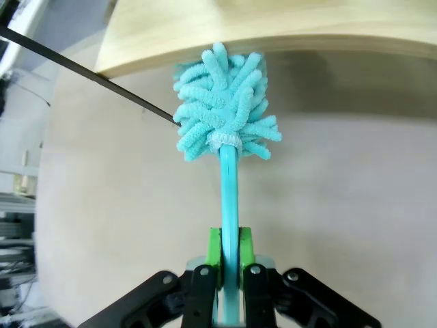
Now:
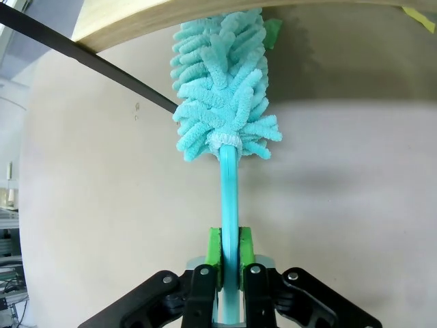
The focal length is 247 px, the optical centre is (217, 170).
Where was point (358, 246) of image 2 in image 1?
[308, 234]
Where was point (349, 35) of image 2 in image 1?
[319, 58]
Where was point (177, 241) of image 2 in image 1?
[166, 219]
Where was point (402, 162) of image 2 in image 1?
[352, 167]
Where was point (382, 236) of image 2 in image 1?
[330, 228]
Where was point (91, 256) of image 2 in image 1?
[98, 230]
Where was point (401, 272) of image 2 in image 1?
[348, 263]
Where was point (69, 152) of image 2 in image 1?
[87, 143]
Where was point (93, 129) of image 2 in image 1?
[109, 126]
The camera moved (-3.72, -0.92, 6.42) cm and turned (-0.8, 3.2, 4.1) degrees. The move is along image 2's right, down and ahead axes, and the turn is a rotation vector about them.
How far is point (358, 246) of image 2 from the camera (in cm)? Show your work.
Same point in image 1: (308, 234)
Lens distortion: too large to triangulate
Estimated depth ≈ 18.6 cm
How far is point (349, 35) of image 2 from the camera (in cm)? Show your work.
Same point in image 1: (319, 58)
Lens distortion: too large to triangulate
Estimated depth ≈ 20.0 cm
